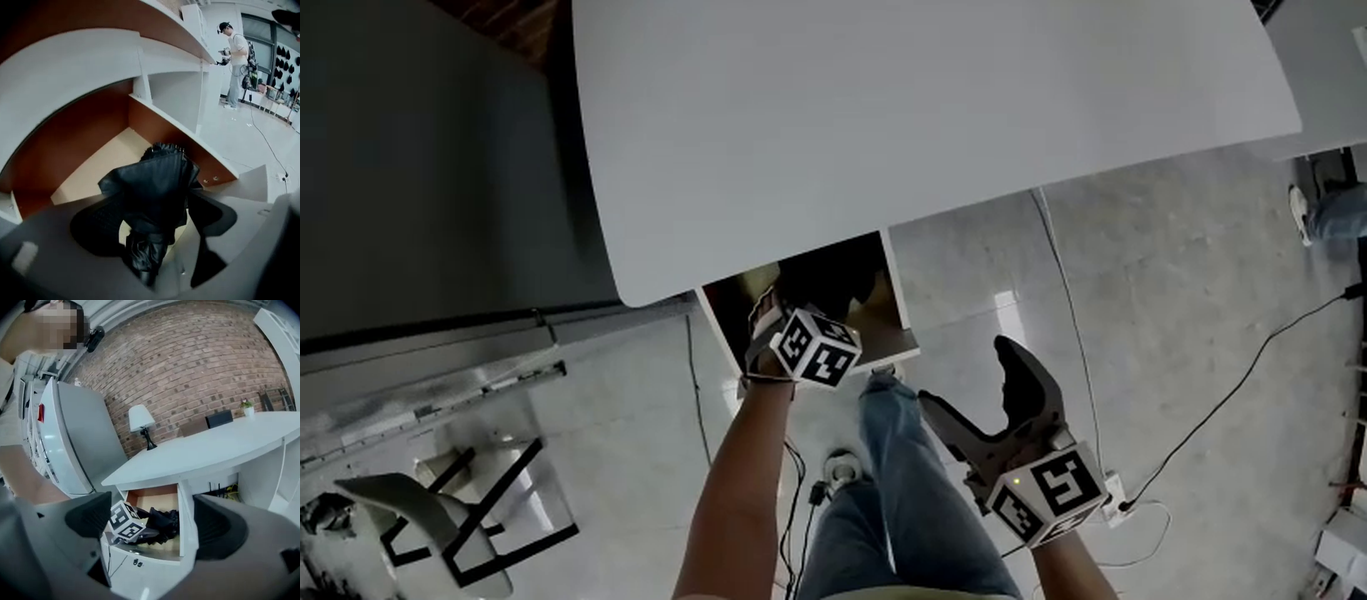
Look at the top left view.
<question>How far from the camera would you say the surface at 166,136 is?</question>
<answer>16.4 cm</answer>
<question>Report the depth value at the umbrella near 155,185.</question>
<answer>9.7 cm</answer>
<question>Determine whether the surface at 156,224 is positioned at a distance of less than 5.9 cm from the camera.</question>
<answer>nope</answer>
